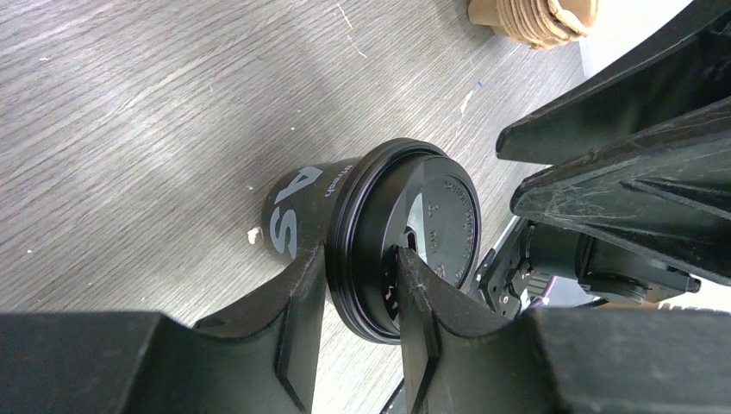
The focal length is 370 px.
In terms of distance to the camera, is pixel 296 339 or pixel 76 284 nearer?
pixel 296 339

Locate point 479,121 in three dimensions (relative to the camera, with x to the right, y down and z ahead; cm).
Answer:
(11.2, -8.6, 36.2)

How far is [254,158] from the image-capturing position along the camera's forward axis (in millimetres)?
213

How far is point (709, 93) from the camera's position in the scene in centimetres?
14.1

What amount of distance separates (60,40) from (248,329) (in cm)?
16.1

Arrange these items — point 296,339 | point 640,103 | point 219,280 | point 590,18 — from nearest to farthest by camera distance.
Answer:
point 296,339 < point 640,103 < point 219,280 < point 590,18

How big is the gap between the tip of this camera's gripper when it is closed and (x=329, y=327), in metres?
0.131

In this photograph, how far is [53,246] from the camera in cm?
15.6

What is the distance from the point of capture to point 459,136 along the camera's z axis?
0.343 meters

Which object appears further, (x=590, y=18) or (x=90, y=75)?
(x=590, y=18)

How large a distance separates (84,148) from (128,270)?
0.058m

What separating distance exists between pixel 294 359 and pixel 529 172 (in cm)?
42.8

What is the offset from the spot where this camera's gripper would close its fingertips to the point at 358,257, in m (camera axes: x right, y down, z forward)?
(0.000, -0.001, -0.019)

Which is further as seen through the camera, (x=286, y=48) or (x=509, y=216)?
(x=509, y=216)

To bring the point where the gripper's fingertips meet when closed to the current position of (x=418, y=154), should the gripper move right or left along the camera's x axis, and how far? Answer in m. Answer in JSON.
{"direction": "right", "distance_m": 0.024}

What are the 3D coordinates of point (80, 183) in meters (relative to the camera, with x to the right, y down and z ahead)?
(-0.124, -0.011, 0.160)

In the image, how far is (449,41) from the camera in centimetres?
32.1

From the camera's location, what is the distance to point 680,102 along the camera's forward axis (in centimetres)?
14.3

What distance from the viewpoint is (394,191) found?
0.134 metres

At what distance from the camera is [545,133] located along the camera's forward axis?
156 mm

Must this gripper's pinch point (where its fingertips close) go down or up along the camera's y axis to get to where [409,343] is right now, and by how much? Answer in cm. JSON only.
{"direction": "down", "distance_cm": 1.7}

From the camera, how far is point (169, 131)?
0.182 meters

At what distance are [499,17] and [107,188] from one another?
0.300 metres

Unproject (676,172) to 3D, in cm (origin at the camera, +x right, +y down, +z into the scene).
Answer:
(9.7, -1.1, 11.5)

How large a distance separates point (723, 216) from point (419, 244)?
9.7 centimetres

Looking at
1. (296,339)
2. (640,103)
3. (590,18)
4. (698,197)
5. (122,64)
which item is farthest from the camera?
(590,18)

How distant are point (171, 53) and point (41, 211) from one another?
90 mm
